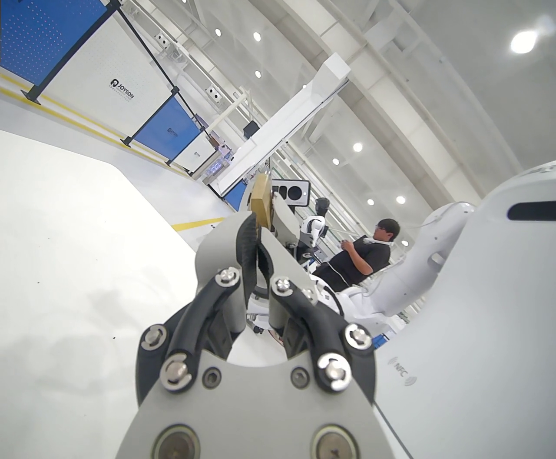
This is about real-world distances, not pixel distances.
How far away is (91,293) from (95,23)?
102.38 inches

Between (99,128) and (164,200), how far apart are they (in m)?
1.193

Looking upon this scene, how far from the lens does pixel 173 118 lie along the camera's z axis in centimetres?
336.0

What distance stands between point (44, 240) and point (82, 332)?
15.2cm

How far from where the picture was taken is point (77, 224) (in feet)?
1.166

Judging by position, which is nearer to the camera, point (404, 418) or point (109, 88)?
point (404, 418)

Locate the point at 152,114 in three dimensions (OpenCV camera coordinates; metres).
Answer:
(-1.633, -1.728, 2.980)

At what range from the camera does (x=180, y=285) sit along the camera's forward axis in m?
0.482

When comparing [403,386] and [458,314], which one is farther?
[458,314]

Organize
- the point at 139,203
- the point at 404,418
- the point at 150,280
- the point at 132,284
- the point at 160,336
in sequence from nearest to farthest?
the point at 160,336 → the point at 404,418 → the point at 132,284 → the point at 150,280 → the point at 139,203

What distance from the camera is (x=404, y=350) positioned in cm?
22.8

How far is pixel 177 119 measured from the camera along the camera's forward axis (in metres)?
3.432

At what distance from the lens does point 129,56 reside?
206.4 centimetres

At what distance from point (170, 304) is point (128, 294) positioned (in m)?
0.089

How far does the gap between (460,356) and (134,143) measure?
4161mm

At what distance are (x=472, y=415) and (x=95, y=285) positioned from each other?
44.8 cm

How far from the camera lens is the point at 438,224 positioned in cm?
42.2

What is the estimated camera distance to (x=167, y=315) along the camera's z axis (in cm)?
37.9

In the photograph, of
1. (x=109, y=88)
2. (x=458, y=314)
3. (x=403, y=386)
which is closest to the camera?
(x=403, y=386)

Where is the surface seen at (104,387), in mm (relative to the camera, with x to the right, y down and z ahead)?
(-175, 172, 213)

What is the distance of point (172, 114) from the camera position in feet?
10.689

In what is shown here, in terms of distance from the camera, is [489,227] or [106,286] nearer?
[489,227]

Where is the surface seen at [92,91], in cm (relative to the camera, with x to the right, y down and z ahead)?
(-184.4, -151.5, 208.7)
